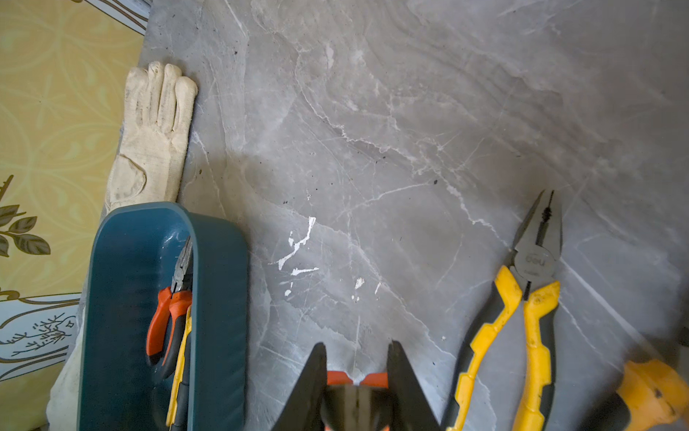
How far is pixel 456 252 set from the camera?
7.06 inches

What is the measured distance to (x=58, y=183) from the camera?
0.375 meters

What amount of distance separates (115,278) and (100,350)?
0.214 feet

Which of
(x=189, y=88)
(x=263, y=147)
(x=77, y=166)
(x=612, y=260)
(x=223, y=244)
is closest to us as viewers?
(x=612, y=260)

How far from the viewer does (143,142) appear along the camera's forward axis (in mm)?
337

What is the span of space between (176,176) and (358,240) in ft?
0.813

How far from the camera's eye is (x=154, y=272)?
29.7 cm

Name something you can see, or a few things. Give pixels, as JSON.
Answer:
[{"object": "orange-handled pliers", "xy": [339, 377]}]

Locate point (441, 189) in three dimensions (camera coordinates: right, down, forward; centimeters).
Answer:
(7.5, -1.8, 18.7)

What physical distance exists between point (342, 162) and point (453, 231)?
108mm

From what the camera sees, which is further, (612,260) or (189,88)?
(189,88)

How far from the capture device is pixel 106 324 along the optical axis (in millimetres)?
261

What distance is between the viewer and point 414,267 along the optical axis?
190mm

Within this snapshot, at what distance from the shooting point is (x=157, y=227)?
27.4 cm

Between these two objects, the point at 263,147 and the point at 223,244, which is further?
the point at 263,147

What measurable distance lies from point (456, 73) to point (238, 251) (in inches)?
9.34

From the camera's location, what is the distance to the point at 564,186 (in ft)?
0.513

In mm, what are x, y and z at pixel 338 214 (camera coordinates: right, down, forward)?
(-4, -1, 220)
